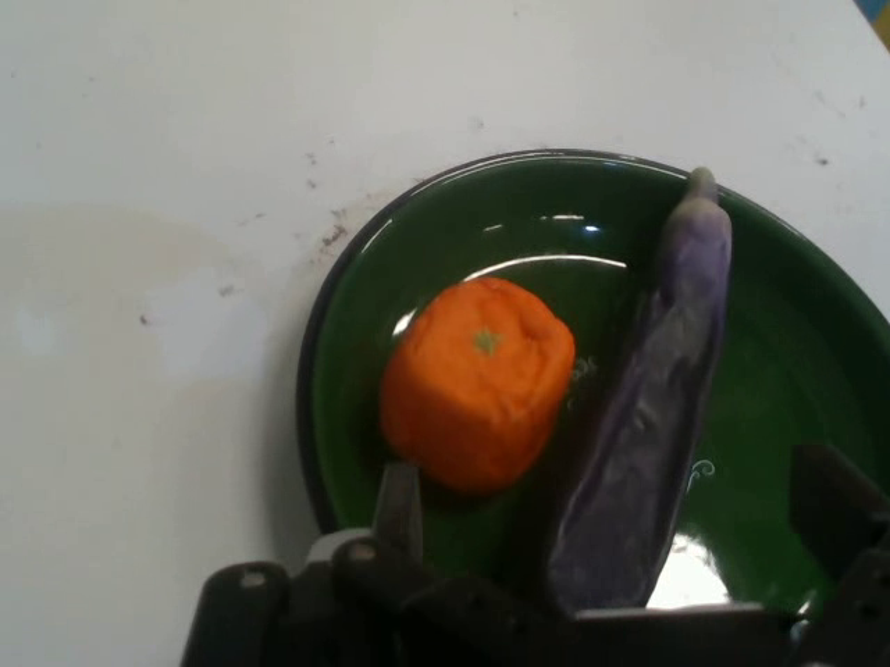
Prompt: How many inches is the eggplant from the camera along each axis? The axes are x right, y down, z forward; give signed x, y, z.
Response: 1.8, 2.4, 9.5

